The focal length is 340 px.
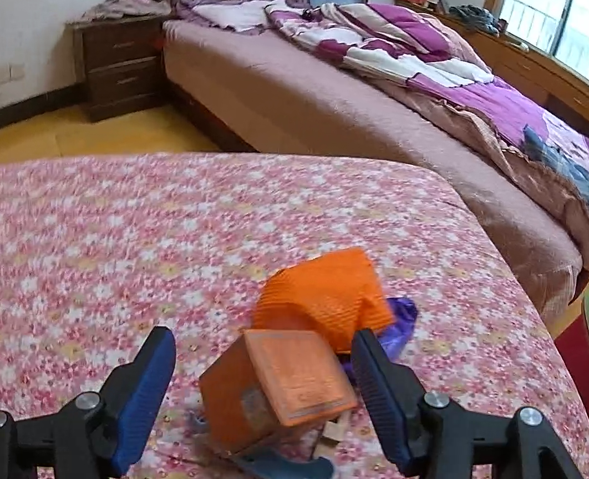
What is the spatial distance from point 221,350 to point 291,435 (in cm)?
7.6

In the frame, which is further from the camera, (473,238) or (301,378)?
(473,238)

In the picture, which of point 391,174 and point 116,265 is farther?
point 391,174

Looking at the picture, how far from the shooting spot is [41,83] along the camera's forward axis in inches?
51.79

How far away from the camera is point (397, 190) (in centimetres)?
34.9

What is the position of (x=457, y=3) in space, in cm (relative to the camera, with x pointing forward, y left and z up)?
(250.4, -167.9, 233.1)

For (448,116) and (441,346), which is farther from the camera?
(448,116)

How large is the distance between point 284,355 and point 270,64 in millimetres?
1073

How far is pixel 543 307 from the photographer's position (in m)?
0.571

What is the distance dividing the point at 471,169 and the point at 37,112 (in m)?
2.004

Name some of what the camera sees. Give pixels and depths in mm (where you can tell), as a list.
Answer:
- purple wrapper [402,322]: 193 mm
- orange mesh sleeve [321,294]
- blue scrap [288,469]: 132 mm
- orange carton [272,394]: 117 mm
- nightstand [116,66]: 1307 mm
- floral pink tablecloth [50,266]: 197 mm

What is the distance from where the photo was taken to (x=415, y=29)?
4.360 ft

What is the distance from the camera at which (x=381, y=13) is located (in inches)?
53.63

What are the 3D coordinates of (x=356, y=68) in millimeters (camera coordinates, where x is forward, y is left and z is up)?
(1048, -221, 580)

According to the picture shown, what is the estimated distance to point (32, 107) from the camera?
53.16 inches

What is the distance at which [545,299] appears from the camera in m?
0.566

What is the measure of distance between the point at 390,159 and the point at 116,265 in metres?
0.689

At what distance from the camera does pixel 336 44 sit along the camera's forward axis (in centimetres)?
113.3
